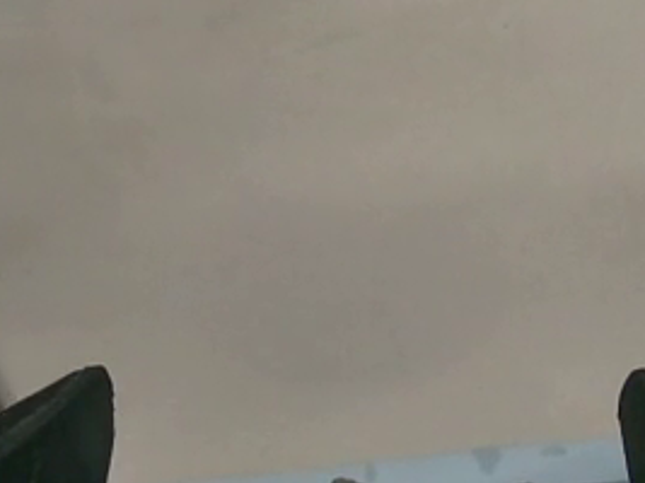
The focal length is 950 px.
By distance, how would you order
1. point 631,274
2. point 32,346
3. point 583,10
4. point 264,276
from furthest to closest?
point 32,346 > point 264,276 > point 631,274 > point 583,10

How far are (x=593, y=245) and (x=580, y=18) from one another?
75 mm

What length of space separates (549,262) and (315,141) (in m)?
0.09

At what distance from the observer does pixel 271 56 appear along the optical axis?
315 millimetres

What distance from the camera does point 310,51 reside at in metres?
0.31

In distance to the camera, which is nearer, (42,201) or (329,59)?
(329,59)

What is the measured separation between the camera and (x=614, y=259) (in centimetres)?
31.6

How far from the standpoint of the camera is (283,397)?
0.35 metres

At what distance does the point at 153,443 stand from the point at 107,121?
4.92 inches

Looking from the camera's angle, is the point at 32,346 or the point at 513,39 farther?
the point at 32,346

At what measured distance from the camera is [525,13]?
29.7 cm

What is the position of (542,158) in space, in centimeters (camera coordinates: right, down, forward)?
(7.2, -2.7, 31.0)

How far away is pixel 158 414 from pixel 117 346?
0.101 ft

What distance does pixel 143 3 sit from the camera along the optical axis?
31.7 centimetres

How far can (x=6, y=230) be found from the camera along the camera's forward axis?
0.35 m

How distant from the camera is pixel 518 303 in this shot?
0.33 meters

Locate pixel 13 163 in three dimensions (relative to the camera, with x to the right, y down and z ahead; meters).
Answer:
(-0.109, -0.027, 0.342)

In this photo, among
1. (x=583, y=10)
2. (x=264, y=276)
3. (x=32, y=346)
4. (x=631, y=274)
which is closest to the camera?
(x=583, y=10)

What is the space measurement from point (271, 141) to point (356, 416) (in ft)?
0.35

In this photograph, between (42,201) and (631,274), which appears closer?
(631,274)

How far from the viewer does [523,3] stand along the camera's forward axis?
296 millimetres

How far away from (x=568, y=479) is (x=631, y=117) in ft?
0.45

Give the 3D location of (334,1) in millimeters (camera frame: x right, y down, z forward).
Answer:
(4, -76, 306)
